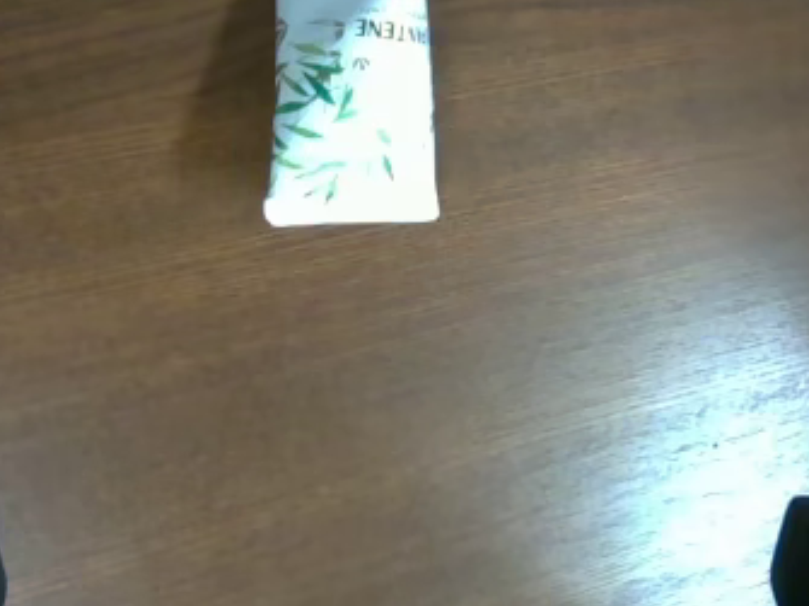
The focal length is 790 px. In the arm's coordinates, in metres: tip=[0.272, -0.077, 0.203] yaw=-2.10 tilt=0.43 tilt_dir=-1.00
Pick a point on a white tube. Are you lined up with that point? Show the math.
White tube: pixel (351, 66)
Spot straight below the gripper: (279, 313)
Gap right in the picture ≈ 0.021 m
Gap up in the picture ≈ 0.089 m
Picture right, in the arm's axes = (cos(yaw), sin(yaw)) = (cos(-2.10), sin(-2.10)) = (-0.505, -0.863)
Picture up, in the arm's axes = (-sin(yaw), cos(yaw)) = (0.863, -0.505)
Move = gap right × picture right + gap up × picture up = 0.021 × (-0.505, -0.863) + 0.089 × (0.863, -0.505) = (0.066, -0.063) m
Target = tip + move = (0.272, -0.077) + (0.066, -0.063) = (0.338, -0.140) m
Length of the move = √(0.066² + (-0.063)²) = 0.091 m
Lined up (within 0.02 m)? 0.091 ≥ 0.02, so no
